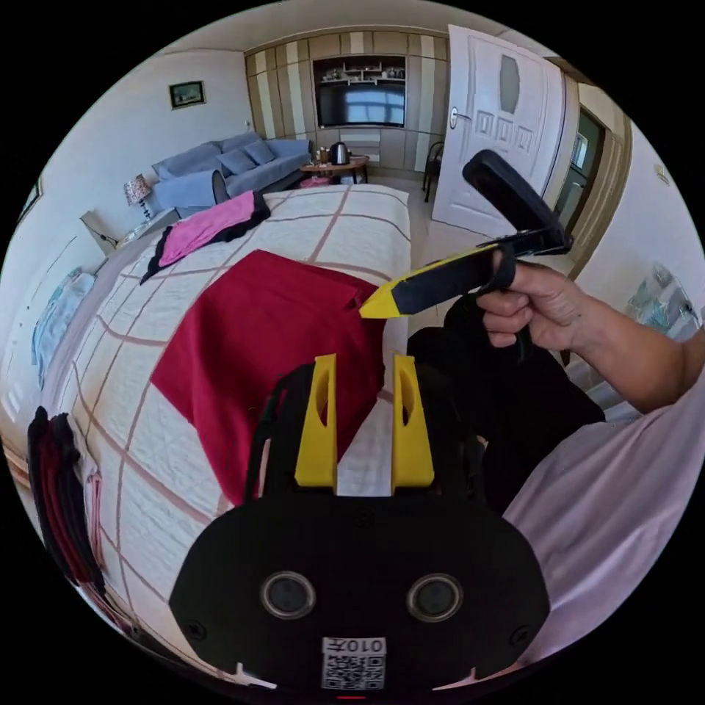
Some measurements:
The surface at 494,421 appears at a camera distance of 9.7 in.
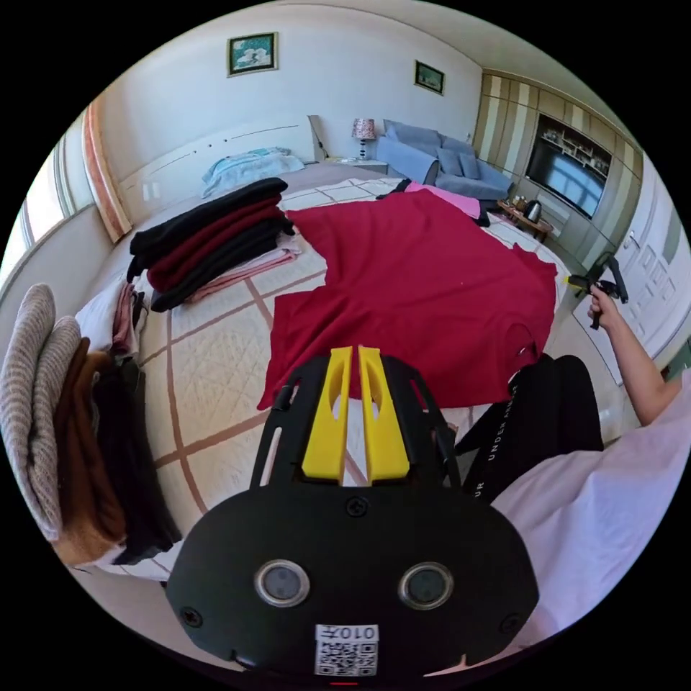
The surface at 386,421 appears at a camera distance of 3.1 in.
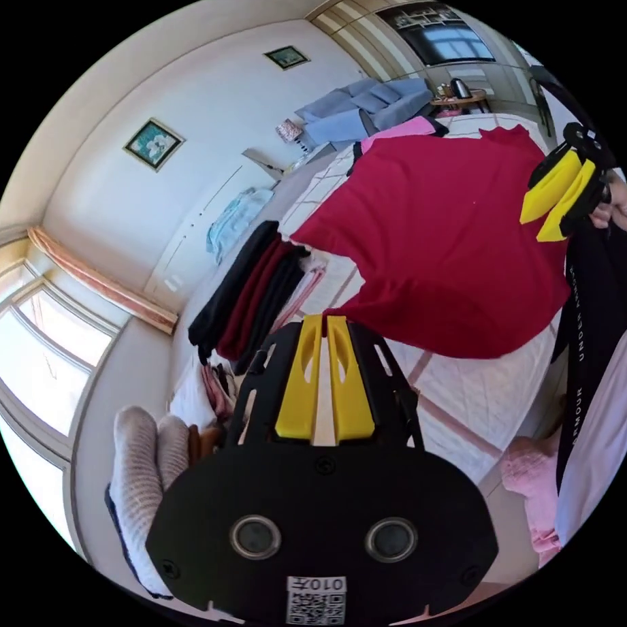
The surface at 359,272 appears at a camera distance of 14.0 in.
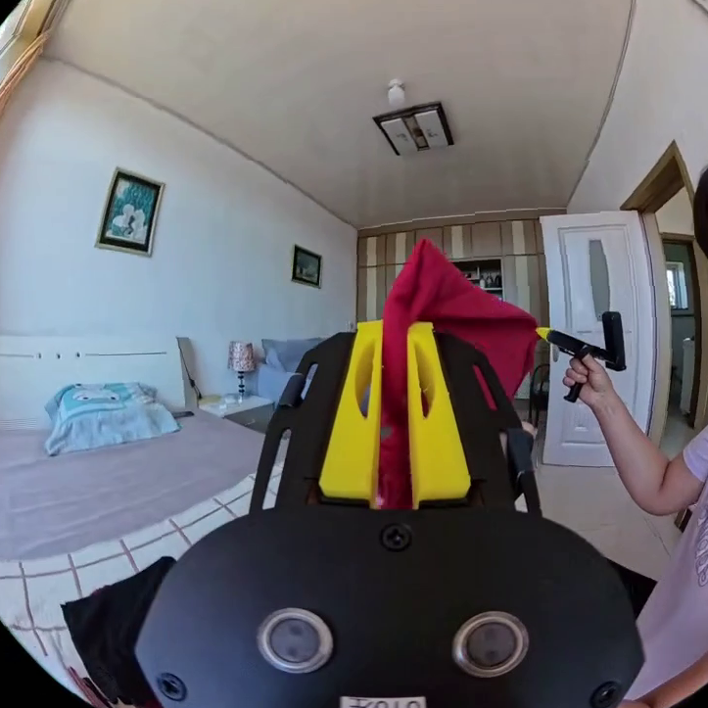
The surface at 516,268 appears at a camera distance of 131.1 in.
